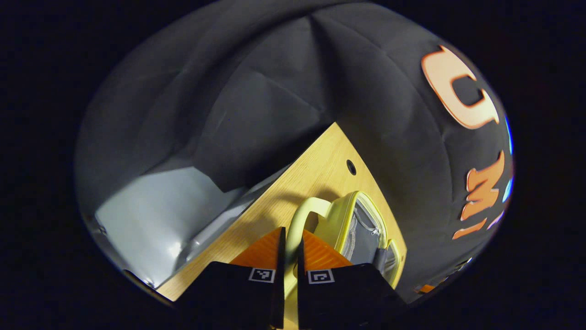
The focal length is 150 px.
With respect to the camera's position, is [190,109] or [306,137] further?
[306,137]

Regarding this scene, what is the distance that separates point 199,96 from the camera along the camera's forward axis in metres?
0.340

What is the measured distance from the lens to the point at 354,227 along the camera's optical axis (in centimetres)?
24.3

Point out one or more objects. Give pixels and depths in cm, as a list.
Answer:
- suitcase [361,229]: 25.7 cm

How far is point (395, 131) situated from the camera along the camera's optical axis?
39.3 cm

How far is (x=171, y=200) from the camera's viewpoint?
58.5 cm

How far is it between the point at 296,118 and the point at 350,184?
0.330 meters

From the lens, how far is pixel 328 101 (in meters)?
0.468

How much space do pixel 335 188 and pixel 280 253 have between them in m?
0.263

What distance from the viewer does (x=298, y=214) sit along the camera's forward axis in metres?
0.145

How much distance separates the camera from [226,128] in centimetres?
50.9

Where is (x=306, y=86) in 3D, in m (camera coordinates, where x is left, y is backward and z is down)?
(-0.047, -0.428, -0.313)

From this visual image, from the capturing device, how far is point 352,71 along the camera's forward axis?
33.8cm

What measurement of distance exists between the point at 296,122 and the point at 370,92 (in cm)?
29.8

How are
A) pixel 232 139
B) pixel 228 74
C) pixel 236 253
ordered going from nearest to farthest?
pixel 236 253 → pixel 228 74 → pixel 232 139

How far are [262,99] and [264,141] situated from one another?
0.200 meters

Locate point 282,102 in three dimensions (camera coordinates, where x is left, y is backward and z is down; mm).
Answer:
(34, -467, -260)

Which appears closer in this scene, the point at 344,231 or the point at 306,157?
the point at 344,231
